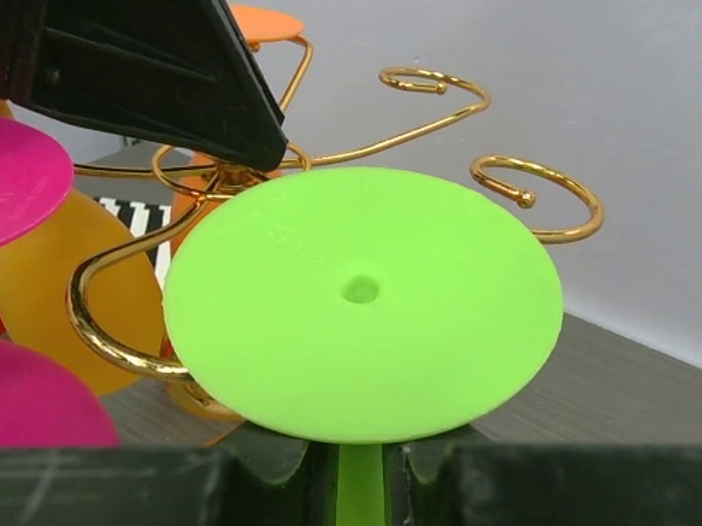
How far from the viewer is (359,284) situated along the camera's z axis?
0.11 meters

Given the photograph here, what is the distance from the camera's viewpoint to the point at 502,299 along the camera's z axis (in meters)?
0.10

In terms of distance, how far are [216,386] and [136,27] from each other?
0.385ft

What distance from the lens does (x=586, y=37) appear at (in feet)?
1.86

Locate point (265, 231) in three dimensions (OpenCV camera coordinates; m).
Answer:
(-0.018, -0.007, 0.120)

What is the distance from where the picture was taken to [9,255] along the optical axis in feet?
0.88

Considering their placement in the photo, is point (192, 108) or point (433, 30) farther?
point (433, 30)

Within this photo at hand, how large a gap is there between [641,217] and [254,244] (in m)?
0.61

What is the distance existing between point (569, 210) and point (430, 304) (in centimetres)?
60.6

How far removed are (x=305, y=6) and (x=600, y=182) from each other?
418mm

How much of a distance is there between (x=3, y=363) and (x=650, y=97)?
59.9cm

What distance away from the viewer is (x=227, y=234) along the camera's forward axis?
0.12 m

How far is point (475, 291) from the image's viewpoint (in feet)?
0.35

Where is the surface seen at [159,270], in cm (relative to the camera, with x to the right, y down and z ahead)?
(-22.2, 0.9, 65.3)

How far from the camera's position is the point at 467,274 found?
0.364ft

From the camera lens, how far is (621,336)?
654 millimetres

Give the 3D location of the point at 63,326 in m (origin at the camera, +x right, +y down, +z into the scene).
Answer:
(-0.142, 0.032, 0.276)

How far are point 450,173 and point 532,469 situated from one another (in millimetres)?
702

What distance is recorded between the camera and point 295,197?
0.430 feet

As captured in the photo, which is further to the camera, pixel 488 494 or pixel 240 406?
pixel 240 406

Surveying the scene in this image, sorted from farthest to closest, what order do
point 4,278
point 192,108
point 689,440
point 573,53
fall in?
point 573,53 > point 689,440 > point 4,278 > point 192,108

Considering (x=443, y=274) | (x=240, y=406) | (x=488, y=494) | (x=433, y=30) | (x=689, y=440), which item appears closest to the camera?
(x=488, y=494)

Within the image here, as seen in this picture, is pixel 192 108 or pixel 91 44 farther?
pixel 192 108
